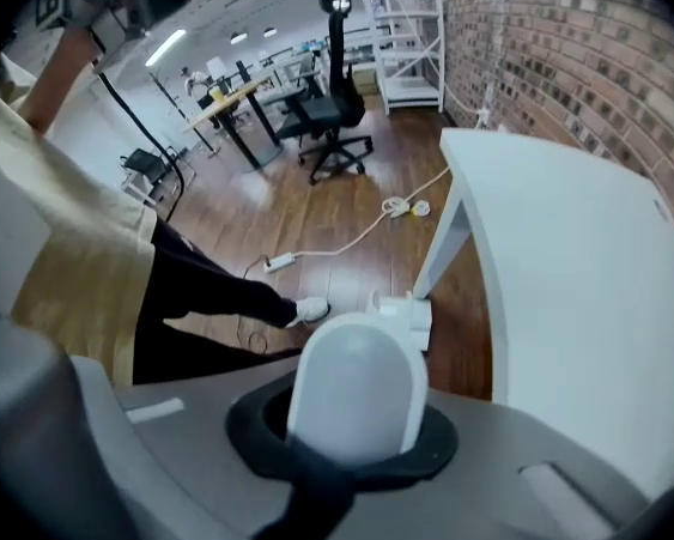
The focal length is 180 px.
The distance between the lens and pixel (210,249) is 136 centimetres.
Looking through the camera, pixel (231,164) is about 193 centimetres away.
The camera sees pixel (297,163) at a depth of 148 centimetres.
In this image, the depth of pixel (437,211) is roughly 94 centimetres.
